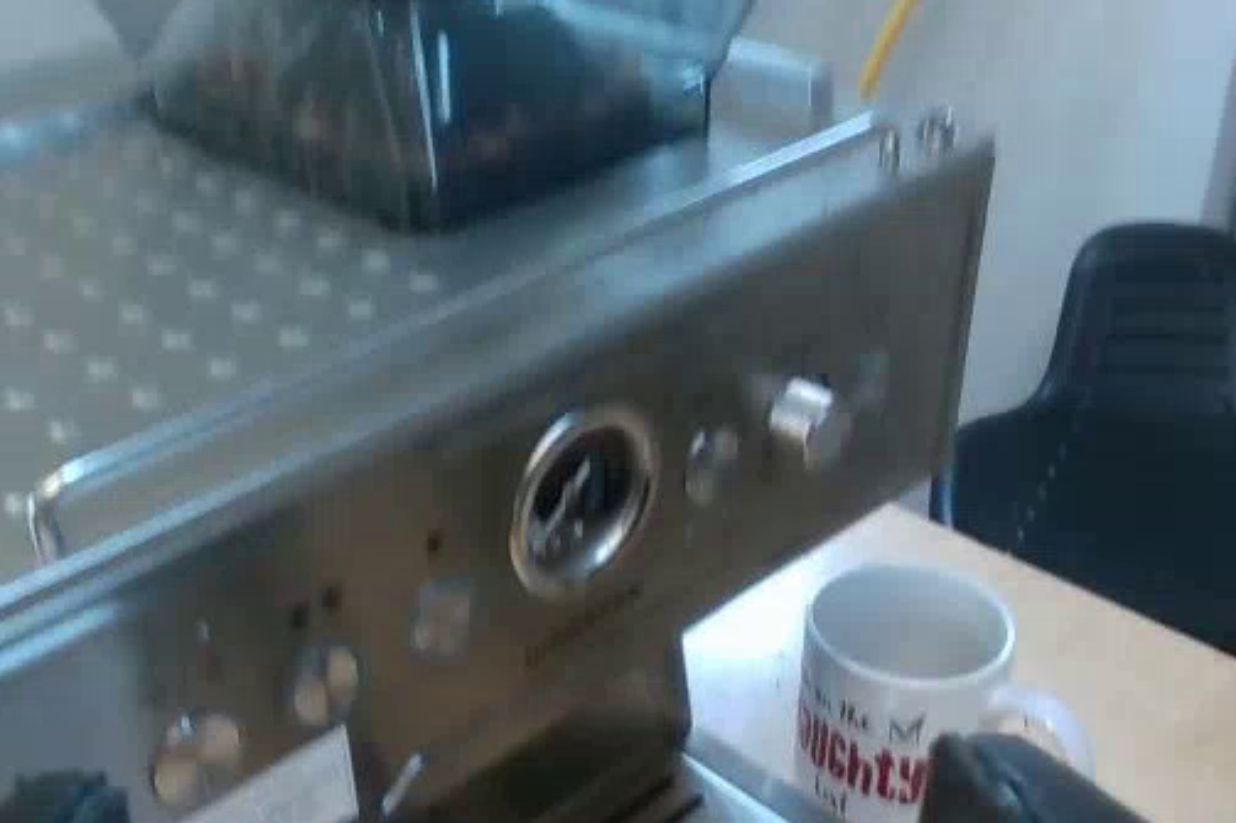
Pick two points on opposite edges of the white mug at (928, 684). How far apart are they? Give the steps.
Physical size: about 10.1 cm
Edge pixels: (795, 754), (1015, 639)
Size in the image = sqrt((1015 - 795)^2 + (754 - 639)^2) = 248 px
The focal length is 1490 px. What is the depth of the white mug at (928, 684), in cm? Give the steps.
Distance = focal length * physical size / size in the image = 1490 * 10.1 / 248 = 60.7 cm
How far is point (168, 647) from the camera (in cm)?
26.9
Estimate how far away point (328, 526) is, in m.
0.283
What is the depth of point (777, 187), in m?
0.366
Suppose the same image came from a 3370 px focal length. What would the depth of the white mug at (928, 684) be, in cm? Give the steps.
Distance = focal length * physical size / size in the image = 3370 * 10.1 / 248 = 137.2 cm
